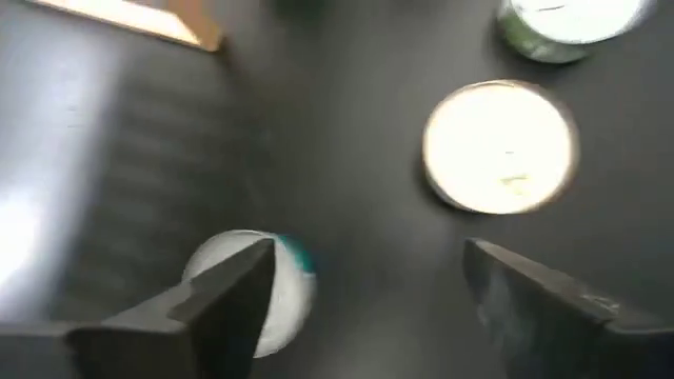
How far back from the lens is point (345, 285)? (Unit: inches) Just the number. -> 10.1
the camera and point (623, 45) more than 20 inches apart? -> No.
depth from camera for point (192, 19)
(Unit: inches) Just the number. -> 9.9
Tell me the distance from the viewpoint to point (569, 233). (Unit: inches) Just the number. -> 9.5
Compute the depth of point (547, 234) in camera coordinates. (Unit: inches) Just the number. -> 9.6
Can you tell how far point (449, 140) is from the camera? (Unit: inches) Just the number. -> 8.6
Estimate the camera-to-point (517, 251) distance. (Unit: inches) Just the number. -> 9.7
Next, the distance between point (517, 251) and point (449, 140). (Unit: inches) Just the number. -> 3.9
